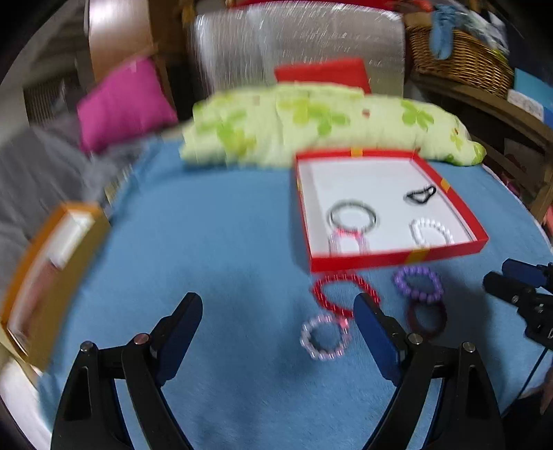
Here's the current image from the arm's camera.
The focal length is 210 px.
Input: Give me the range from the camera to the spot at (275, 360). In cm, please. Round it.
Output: 17 centimetres.
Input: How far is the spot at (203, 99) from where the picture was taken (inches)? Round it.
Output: 33 inches.
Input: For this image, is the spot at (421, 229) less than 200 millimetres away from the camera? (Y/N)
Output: N.
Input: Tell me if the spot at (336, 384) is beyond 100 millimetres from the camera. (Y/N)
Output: Y.
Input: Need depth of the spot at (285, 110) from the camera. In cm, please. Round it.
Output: 39 centimetres.
